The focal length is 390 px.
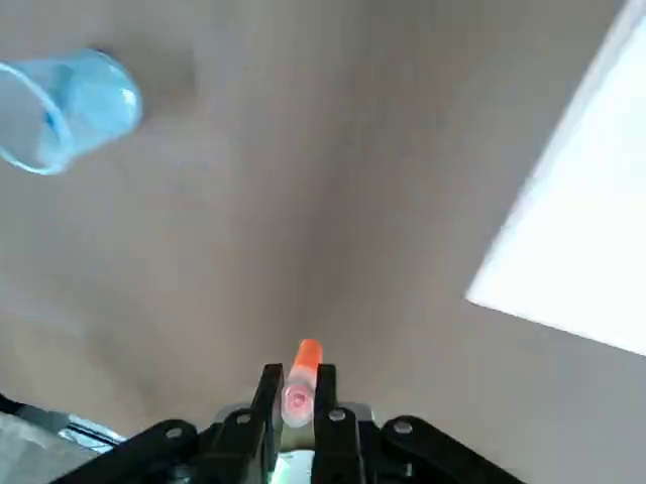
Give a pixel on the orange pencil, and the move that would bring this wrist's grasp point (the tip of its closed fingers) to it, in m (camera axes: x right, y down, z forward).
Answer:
(307,355), offset (0.001, -0.005, 0.017)

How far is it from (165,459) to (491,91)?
31.5 centimetres

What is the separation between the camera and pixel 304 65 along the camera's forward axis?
324mm

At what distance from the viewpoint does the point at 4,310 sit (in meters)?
0.668

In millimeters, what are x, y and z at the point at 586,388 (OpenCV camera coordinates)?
(295, 163, 435)

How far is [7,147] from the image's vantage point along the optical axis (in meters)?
0.338

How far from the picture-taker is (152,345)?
1.994ft

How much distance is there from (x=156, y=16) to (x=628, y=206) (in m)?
0.426

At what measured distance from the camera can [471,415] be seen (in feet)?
1.670

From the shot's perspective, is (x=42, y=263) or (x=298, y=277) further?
(x=42, y=263)

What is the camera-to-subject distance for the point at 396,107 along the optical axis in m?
0.324

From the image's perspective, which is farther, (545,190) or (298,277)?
(298,277)

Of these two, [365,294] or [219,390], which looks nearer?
[365,294]

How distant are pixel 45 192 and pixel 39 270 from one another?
16.1 centimetres

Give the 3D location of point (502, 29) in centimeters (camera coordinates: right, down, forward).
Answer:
(12.7, -15.3, 27.6)

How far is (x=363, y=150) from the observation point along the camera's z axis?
1.155ft

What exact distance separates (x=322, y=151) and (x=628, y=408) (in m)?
0.443

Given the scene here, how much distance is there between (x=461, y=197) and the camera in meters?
0.351
